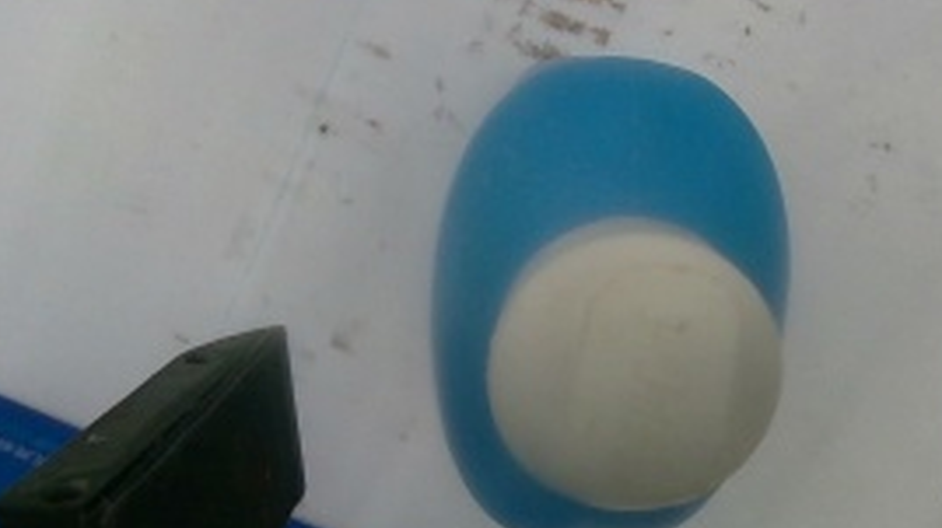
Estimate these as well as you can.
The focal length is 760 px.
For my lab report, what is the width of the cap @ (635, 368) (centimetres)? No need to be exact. 3 centimetres
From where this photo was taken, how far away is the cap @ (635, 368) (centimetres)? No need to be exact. 7 centimetres
